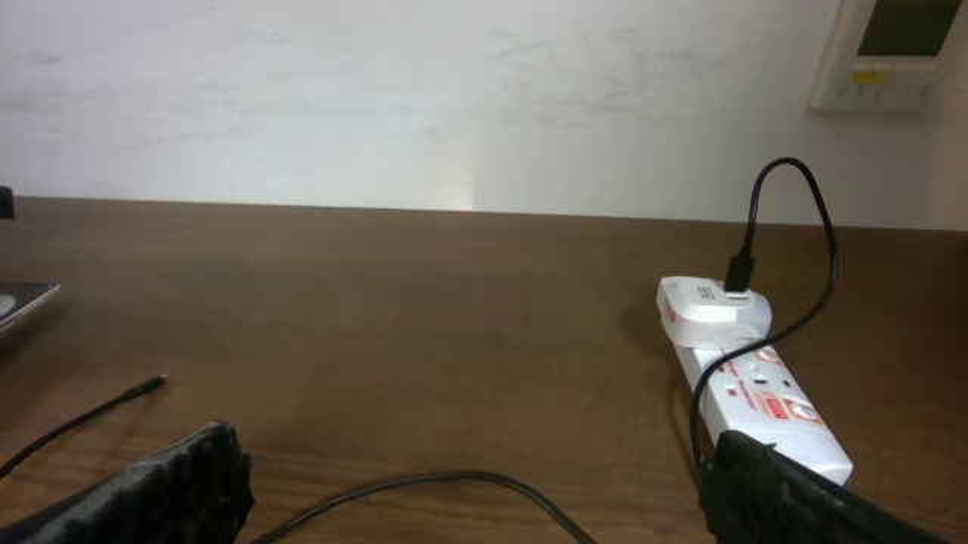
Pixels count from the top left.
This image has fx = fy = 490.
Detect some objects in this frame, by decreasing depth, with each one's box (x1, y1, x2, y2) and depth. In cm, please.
1. white wall thermostat: [809, 0, 968, 112]; 50.6 cm
2. white power strip: [656, 278, 853, 485]; 31.0 cm

